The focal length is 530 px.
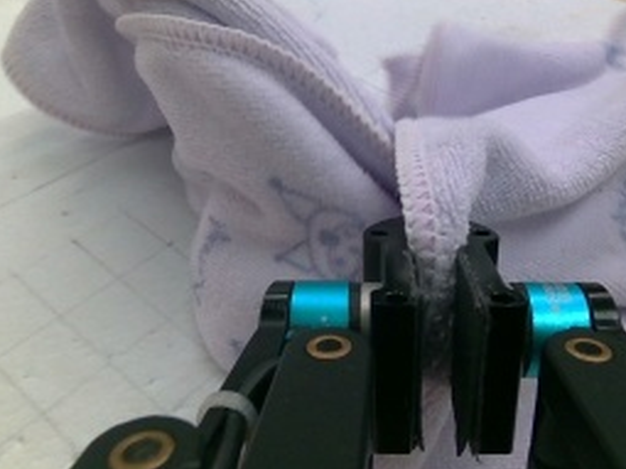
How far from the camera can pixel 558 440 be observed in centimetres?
6.7

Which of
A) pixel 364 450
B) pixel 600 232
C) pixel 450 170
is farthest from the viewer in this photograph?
pixel 600 232

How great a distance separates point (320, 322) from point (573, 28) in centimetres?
34.4

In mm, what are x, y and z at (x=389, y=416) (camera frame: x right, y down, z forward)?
(12, 28, 82)

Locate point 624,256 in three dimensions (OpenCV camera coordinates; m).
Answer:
(0.096, 0.007, 0.154)

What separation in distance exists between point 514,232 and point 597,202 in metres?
0.03

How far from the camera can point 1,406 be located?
0.475 feet

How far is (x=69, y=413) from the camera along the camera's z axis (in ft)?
0.47

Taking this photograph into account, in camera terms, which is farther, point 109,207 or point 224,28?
point 109,207

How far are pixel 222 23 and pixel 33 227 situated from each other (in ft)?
0.37

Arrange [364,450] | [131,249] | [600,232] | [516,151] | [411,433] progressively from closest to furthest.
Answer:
1. [364,450]
2. [411,433]
3. [516,151]
4. [600,232]
5. [131,249]

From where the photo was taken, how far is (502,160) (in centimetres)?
12.6

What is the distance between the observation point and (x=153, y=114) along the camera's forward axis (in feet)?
0.69

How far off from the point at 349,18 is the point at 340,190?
0.775ft

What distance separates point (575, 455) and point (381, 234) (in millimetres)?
51

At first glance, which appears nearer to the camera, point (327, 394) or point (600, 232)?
point (327, 394)

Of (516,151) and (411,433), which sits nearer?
(411,433)

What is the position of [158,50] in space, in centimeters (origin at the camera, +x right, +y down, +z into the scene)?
(-3.3, -4.0, 12.1)

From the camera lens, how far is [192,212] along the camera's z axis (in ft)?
0.65

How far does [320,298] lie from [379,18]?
28.6cm

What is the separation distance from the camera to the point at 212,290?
14.7cm

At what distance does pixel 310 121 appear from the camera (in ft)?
0.40

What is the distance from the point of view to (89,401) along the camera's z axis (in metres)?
0.15
